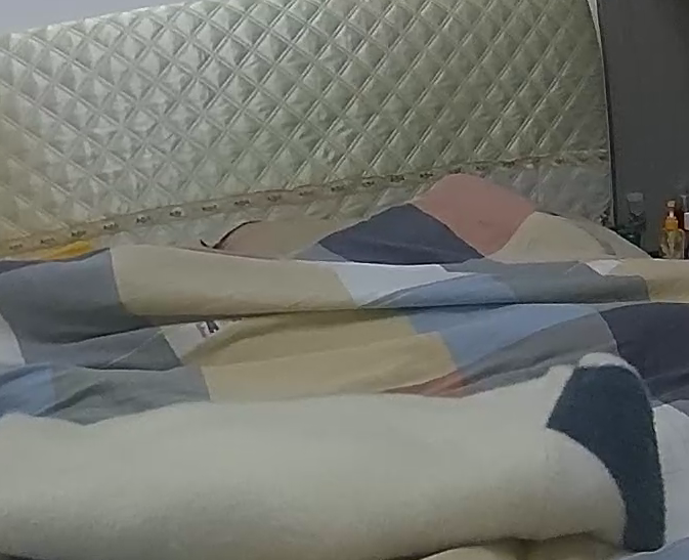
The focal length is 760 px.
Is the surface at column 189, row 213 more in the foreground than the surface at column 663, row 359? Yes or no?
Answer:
No
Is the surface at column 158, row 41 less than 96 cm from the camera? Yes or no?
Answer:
No
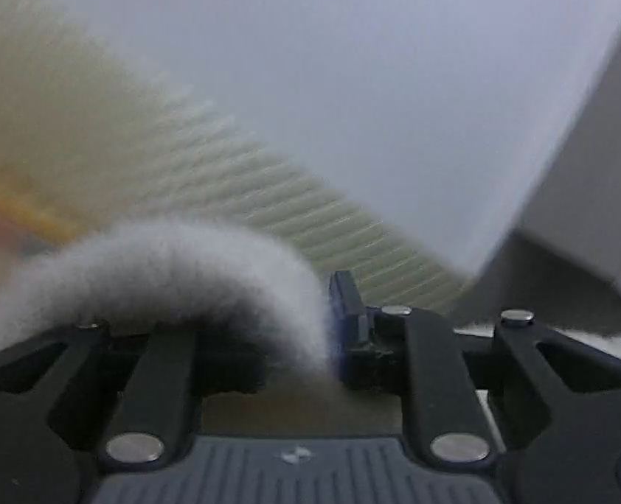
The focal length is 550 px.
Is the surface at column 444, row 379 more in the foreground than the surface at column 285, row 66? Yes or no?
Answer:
Yes
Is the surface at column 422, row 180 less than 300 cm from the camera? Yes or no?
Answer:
Yes
